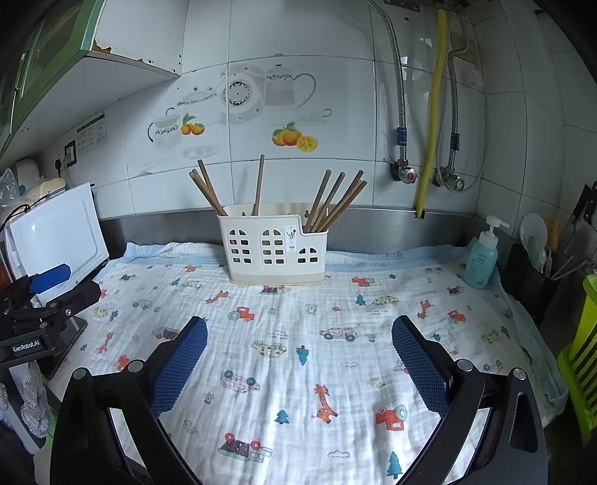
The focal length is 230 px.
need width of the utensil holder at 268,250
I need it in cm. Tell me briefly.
Around 18.7 centimetres across.
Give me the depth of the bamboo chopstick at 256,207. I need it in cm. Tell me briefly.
42.4 centimetres, roughly.
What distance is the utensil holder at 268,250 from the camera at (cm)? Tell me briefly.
Roughly 40.5 centimetres from the viewpoint.
